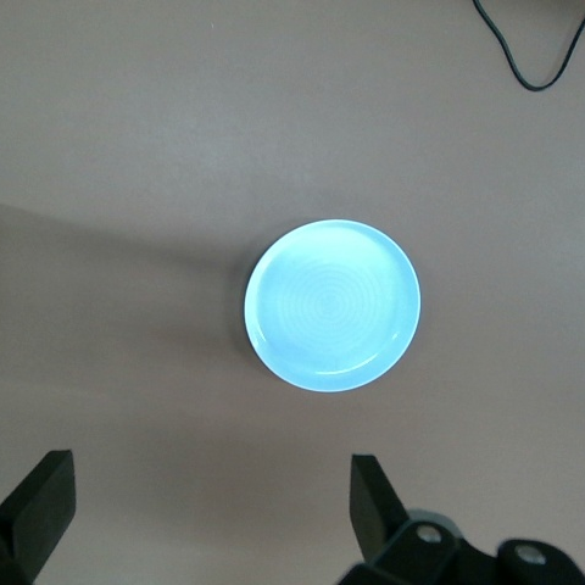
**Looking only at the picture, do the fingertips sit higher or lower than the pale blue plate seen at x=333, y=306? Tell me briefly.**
The fingertips are lower in the picture.

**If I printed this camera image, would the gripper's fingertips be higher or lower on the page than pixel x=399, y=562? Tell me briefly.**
In the camera image, the gripper's fingertips appear higher than pixel x=399, y=562.

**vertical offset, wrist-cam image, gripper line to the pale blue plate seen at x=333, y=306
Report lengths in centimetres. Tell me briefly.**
Shift 0.6 centimetres up to line up.

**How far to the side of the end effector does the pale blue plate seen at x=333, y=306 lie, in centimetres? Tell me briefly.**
Close to 10.6 centimetres to the right.

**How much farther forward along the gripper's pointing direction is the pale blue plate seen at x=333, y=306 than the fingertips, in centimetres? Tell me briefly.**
About 34.9 centimetres, forward only.

